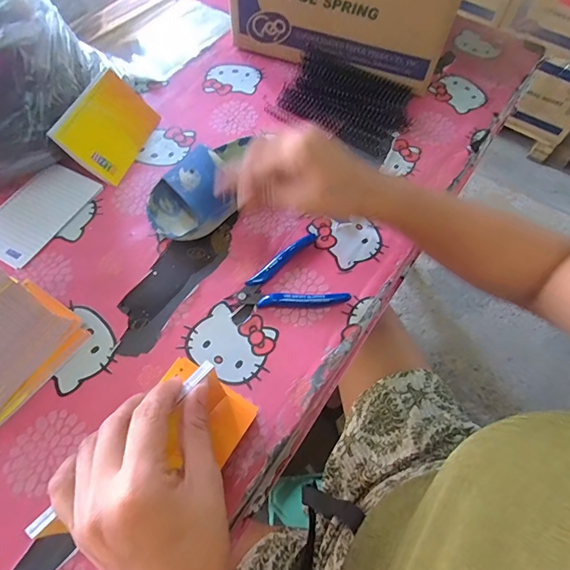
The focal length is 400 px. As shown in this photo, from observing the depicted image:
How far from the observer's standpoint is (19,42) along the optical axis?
400 millimetres

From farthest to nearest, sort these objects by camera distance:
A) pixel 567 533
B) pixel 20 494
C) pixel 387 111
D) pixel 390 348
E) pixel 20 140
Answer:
1. pixel 390 348
2. pixel 387 111
3. pixel 20 140
4. pixel 20 494
5. pixel 567 533

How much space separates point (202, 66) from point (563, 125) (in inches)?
63.23

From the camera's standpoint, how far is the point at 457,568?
188mm

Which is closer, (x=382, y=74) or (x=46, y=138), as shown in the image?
(x=46, y=138)

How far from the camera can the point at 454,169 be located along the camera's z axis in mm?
502

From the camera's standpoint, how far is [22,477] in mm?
325

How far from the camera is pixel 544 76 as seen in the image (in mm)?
1476

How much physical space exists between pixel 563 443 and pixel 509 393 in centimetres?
119.7

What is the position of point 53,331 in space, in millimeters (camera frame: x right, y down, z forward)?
(-205, 41, 351)

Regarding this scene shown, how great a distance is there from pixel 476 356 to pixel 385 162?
105.7 cm

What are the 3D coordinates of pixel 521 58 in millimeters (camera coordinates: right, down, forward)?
(371, -355, 621)

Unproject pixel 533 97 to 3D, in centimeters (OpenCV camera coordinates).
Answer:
(97.0, -73.0, 154.3)

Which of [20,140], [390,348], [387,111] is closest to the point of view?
[20,140]

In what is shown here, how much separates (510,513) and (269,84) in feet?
1.868

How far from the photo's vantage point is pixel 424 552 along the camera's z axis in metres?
0.206

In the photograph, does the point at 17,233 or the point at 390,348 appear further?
the point at 390,348

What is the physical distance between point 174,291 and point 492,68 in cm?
58.9

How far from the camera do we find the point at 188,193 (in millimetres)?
421

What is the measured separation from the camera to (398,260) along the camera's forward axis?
0.437 m

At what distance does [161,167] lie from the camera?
496 millimetres

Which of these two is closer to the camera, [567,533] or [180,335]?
[567,533]

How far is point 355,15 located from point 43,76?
384mm
